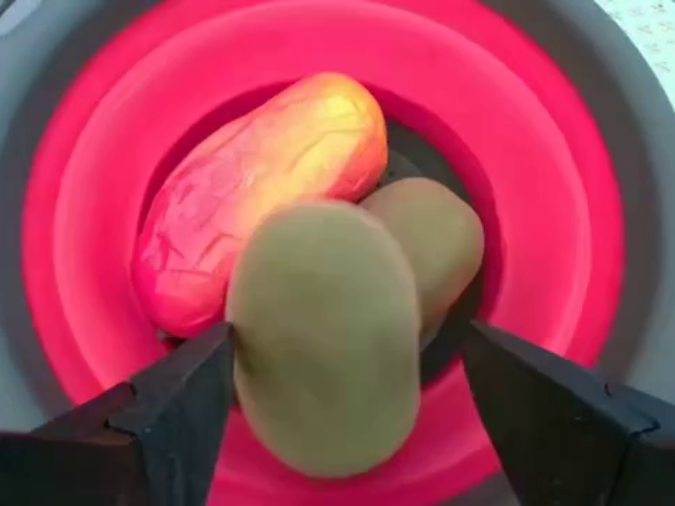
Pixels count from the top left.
<question>Of the point at <269, 76> and the point at <65, 66>, which sits deeper in the scene?</question>
<answer>point at <269, 76></answer>
<question>What's the camera depth reading for the point at <335, 439>, in inches? Just the number.</question>
<answer>4.4</answer>
<question>How far into the scene is the point at <363, 191>, counting from the camera, in inches? Just the number.</question>
<answer>6.6</answer>
